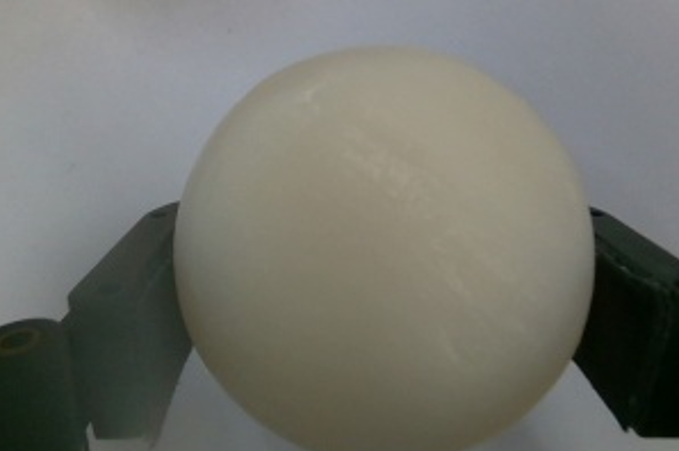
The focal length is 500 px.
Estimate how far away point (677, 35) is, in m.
0.156
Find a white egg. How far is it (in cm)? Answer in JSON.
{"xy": [383, 242], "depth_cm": 6.5}
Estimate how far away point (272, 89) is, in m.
0.071
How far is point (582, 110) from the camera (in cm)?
15.2
